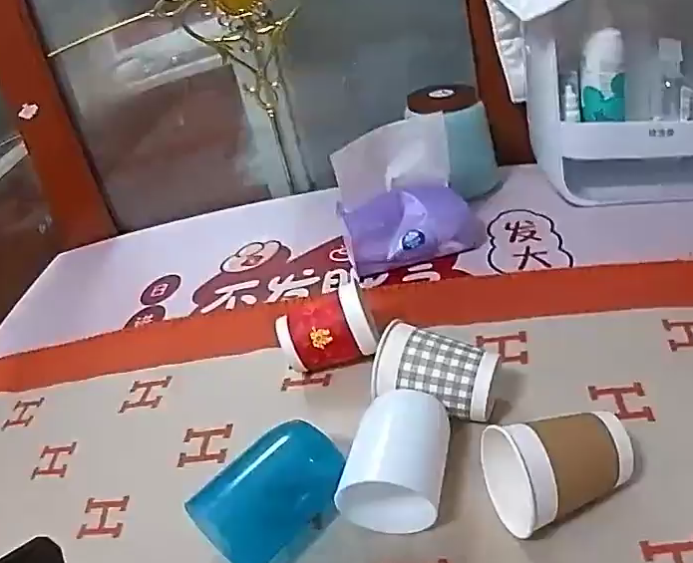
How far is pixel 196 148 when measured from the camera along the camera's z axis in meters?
0.94

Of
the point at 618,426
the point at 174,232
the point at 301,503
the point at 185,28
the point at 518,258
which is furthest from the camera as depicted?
the point at 174,232

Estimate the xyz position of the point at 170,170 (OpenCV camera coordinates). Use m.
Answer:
(-0.284, -0.190, 0.962)

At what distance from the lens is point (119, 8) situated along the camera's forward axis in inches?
31.81

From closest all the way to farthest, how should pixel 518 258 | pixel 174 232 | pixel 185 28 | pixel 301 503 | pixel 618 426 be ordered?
pixel 618 426
pixel 301 503
pixel 518 258
pixel 185 28
pixel 174 232

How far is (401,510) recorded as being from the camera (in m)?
0.38

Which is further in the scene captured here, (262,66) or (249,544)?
(262,66)

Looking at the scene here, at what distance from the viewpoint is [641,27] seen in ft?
2.02

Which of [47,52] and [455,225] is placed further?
[47,52]

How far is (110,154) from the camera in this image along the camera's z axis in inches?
37.21

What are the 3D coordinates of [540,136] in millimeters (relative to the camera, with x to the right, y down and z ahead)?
(241, -196, 747)

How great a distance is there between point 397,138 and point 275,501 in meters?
0.41

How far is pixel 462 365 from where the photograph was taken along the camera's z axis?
0.44 m

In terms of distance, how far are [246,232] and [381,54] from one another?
321 mm

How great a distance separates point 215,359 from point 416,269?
0.23m

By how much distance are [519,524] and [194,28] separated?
0.79 meters

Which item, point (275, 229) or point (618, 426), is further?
point (275, 229)

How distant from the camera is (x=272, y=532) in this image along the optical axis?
0.38m

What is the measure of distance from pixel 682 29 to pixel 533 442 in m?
0.55

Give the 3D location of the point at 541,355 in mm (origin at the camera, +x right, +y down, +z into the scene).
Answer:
(171, 61, 515)

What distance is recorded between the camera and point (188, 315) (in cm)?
70.5

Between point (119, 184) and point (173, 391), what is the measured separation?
1.697 feet

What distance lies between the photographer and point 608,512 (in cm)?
36.8
